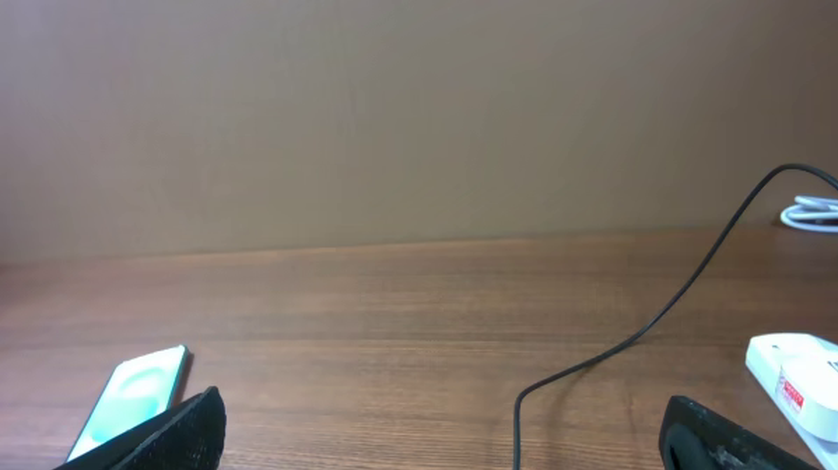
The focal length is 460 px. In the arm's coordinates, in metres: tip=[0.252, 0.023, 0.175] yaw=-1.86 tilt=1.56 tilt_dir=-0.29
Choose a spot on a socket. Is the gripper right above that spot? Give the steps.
Socket: at (826, 385)
Spot straight below the gripper: below the picture
Error right in the picture ≈ 0.222 m
Error up in the picture ≈ 0.149 m
Picture right, in the arm's axes = (cos(yaw), sin(yaw)) = (cos(-1.86), sin(-1.86)) = (-0.285, -0.958)
Picture up, in the arm's axes = (-sin(yaw), cos(yaw)) = (0.958, -0.285)
Move = error right × picture right + error up × picture up = 0.222 × (-0.285, -0.958) + 0.149 × (0.958, -0.285) = (0.079, -0.255) m
New position = tip + move = (0.252, 0.023) + (0.079, -0.255) = (0.331, -0.232) m
Length of the move = √(0.079² + (-0.255)²) = 0.267 m
Lined up (within 0.02 m)? 0.267 ≥ 0.02, so no
